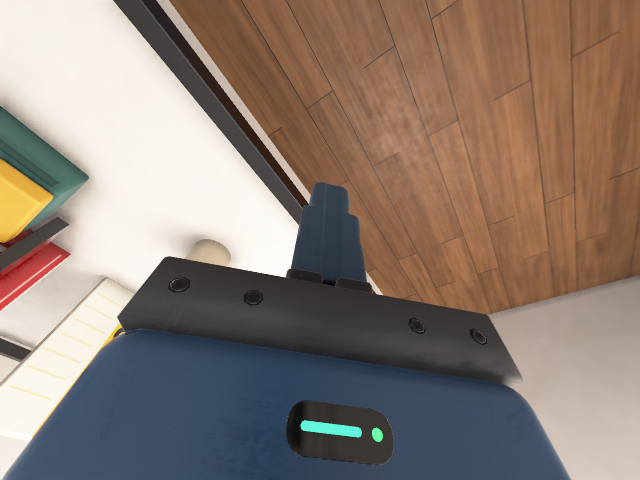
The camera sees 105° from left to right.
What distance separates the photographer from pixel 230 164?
0.988 ft

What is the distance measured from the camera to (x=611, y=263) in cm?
147.2

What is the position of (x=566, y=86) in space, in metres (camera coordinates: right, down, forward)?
(0.943, -0.587, 0.943)

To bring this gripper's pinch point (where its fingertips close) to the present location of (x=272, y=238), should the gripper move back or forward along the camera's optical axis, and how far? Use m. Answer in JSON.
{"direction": "forward", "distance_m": 0.219}

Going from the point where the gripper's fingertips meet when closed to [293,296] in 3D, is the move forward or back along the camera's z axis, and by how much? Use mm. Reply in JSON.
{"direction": "back", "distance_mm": 88}

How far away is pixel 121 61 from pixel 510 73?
1225 mm

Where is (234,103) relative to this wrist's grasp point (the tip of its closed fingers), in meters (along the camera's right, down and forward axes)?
(-0.099, -0.129, 0.121)

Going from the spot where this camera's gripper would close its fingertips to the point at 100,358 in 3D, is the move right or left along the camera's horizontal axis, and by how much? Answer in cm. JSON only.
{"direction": "left", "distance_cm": 4.3}

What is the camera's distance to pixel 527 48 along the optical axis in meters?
0.88

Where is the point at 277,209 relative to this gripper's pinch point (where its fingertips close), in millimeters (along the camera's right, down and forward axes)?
(-62, -20, 186)

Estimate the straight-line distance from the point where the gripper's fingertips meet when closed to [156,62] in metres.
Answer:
0.24

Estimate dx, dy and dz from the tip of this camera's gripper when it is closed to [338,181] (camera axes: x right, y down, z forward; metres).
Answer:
(0.088, -0.270, 1.078)

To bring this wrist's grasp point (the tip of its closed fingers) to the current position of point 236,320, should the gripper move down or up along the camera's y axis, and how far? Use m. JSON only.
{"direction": "down", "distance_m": 0.040}

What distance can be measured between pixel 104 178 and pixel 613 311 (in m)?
2.39

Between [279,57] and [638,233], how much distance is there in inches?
79.84

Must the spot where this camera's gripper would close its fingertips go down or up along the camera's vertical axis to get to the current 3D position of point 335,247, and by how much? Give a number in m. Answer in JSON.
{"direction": "down", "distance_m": 0.025}

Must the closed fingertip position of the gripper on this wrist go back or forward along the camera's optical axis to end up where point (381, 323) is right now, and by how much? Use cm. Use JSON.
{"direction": "back", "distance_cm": 8.9}

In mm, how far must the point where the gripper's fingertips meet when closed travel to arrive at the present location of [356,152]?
1069

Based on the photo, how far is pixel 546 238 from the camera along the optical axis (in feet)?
4.54

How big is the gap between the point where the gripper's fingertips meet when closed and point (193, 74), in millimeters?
179
